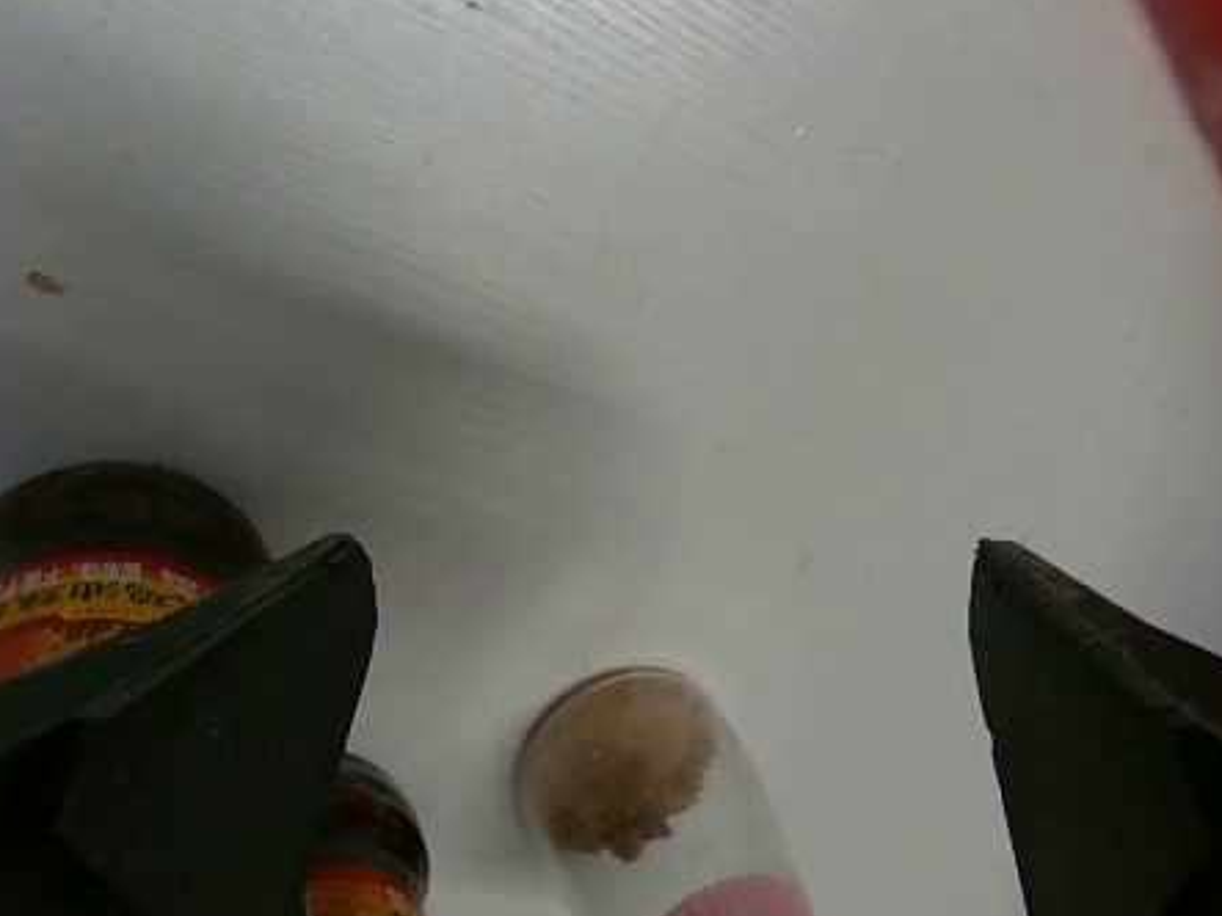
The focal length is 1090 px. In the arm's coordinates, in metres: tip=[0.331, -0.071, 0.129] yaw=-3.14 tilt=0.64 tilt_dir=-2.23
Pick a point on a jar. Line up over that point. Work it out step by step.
Jar: at (644, 801)
Where the gripper would land: (471, 332)
Gap right in the picture ≈ 0.024 m
Gap up in the picture ≈ -0.113 m
Picture right, in the arm's axes = (cos(yaw), sin(yaw)) = (cos(-3.14), sin(-3.14)) = (-1.000, -0.002)
Picture up, in the arm's axes = (-sin(yaw), cos(yaw)) = (0.002, -1.000)
Move = gap right × picture right + gap up × picture up = 0.024 × (-1.000, -0.002) + (-0.113) × (0.002, -1.000) = (-0.024, 0.113) m
New position = tip + move = (0.331, -0.071) + (-0.024, 0.113) = (0.307, 0.042) m
Length of the move = √((-0.024)² + 0.113²) = 0.116 m
Lined up to begin with (within 0.02 m)? 0.116 ≥ 0.02, so no
